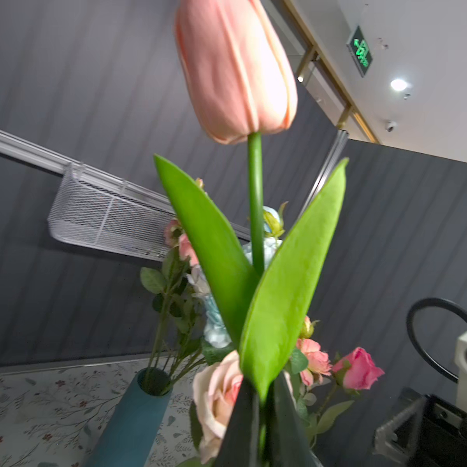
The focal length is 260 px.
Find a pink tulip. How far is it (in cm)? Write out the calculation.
Position in the image: (242, 88)
Opposite edges: (185, 77), (284, 51)
Apparent span = √((284 - 185)² + (77 - 51)²) = 102 px
Physical span ≈ 3.4 cm
Distance = focal length × physical span / apparent span = 260 × 3.4 / 102 = 8.7 cm
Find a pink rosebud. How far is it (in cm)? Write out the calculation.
Position in the image: (361, 375)
Opposite edges: (342, 384), (372, 360)
Apparent span = √((372 - 342)² + (384 - 360)²) = 38 px
Physical span ≈ 5.1 cm
Distance = focal length × physical span / apparent span = 260 × 5.1 / 38 = 34.9 cm
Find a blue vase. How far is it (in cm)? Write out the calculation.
Position in the image: (125, 443)
Opposite edges: (113, 415), (155, 437)
Apparent span = √((155 - 113)² + (437 - 415)²) = 47 px
Physical span ≈ 8.1 cm
Distance = focal length × physical span / apparent span = 260 × 8.1 / 47 = 44.8 cm
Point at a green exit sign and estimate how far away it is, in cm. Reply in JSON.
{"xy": [359, 47], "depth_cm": 192.4}
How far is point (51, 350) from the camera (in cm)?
66.3
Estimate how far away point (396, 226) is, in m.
0.84
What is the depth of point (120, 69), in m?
0.53
